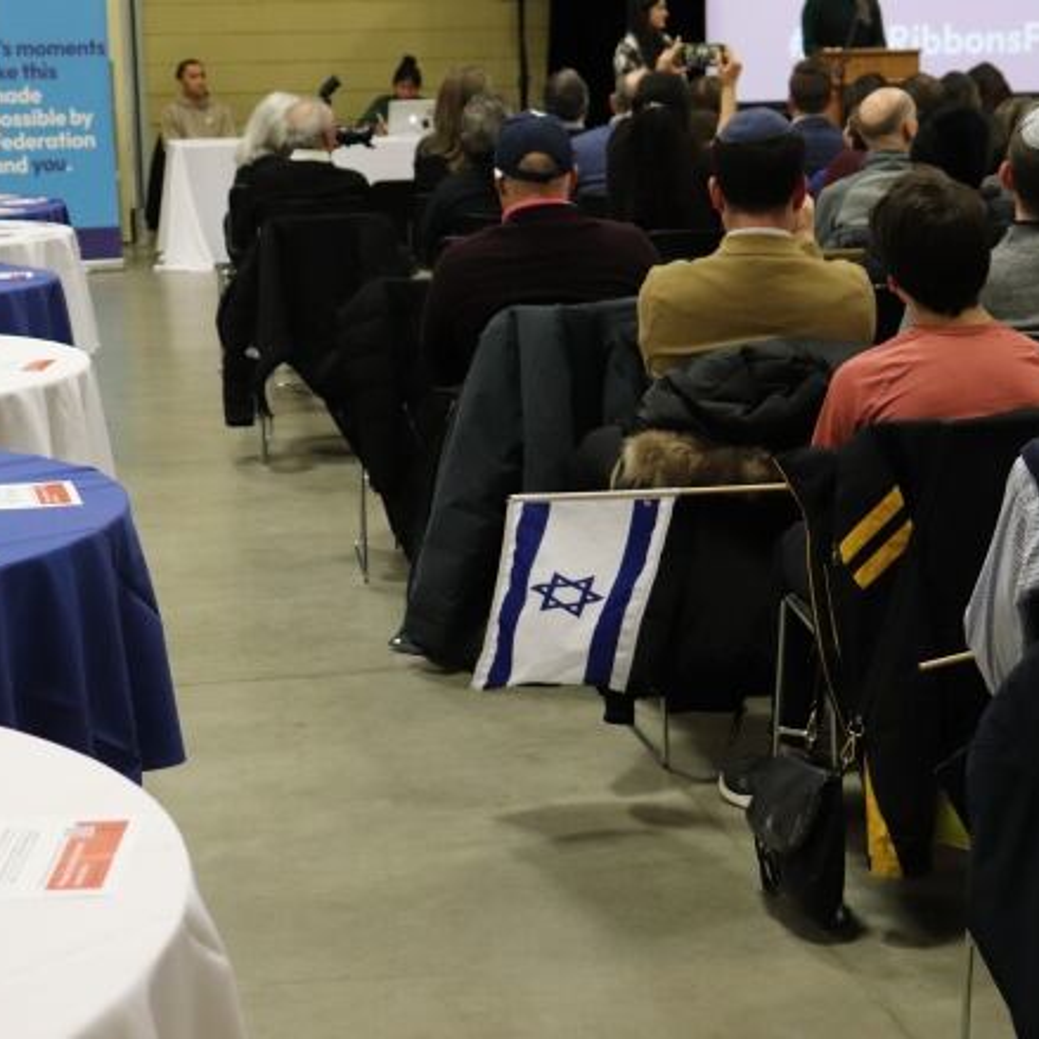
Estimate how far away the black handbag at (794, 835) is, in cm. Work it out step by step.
Endpoints: (795, 753), (806, 932)
Physical span ~ 27.2 cm
Apparent span = sqrt((806 - 795)**2 + (932 - 753)**2) = 179 px
Focal length ~ 2170 px
Depth = focal length * physical span / apparent span = 2170 * 27.2 / 179 = 329.7 cm
